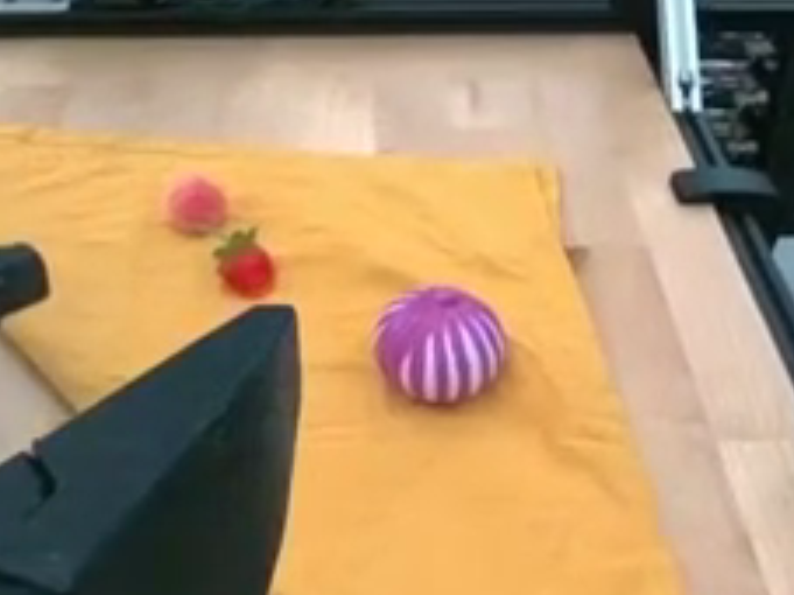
Input: Keeping the purple striped ball where it is, which way must the small strawberry located at (239, 260) be moved to reach it, right or left?
Output: right
Input: With fingers that open to 4 inches, is the purple striped ball narrow enough for the gripper to close around it? True or false?
Output: true
